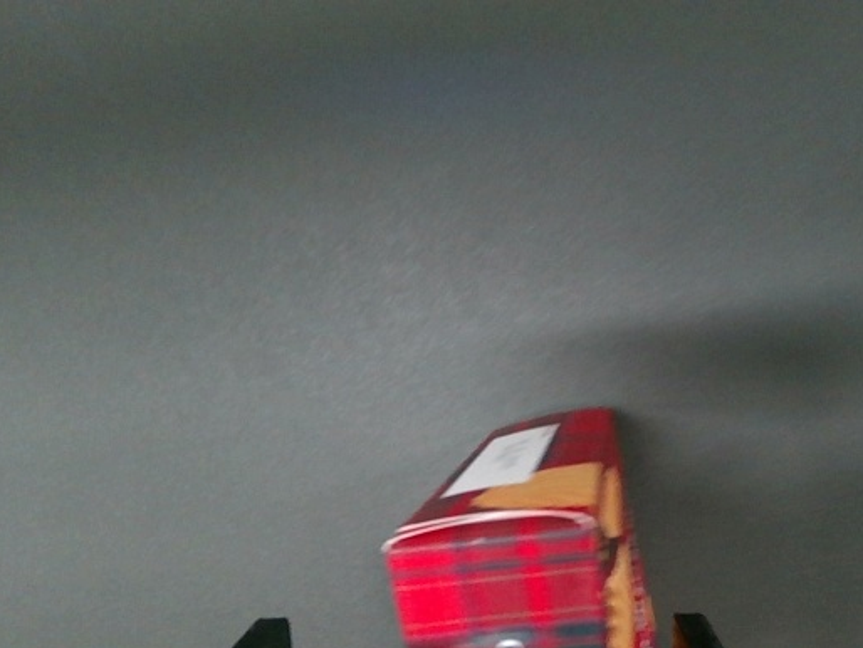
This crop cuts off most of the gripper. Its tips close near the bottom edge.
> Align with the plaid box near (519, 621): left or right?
Right, I think.
